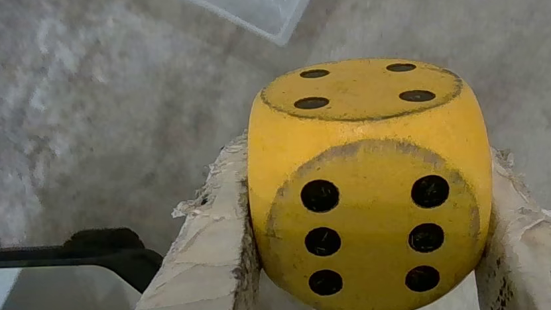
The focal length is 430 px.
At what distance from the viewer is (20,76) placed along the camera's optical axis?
68.9 cm

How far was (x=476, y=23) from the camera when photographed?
0.573 m

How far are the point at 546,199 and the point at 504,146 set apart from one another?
0.095 meters

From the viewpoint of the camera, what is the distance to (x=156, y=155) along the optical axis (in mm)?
649

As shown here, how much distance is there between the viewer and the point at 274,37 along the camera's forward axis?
569 millimetres

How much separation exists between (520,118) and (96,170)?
2.024 ft

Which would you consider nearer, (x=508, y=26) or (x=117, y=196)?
(x=508, y=26)

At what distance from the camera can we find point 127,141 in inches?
25.88

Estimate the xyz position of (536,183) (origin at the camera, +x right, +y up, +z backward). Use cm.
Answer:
(36.3, -3.9, -55.3)

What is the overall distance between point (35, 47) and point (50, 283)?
42.8 centimetres

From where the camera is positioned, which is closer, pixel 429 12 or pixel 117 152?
pixel 429 12

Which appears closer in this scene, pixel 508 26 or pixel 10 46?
pixel 508 26

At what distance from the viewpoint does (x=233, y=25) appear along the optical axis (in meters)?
0.634

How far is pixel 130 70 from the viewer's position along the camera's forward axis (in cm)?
65.9

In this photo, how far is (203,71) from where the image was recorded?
2.100 ft

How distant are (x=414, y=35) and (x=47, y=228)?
609 mm

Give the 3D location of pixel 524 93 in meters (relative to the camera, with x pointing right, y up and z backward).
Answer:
(0.345, 0.086, -0.558)

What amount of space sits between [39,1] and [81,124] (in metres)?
0.195

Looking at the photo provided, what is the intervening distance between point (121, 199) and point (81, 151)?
0.308 ft

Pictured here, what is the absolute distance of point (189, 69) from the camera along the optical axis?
0.644 m

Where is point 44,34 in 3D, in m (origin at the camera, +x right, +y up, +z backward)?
(-0.339, 0.178, -0.684)
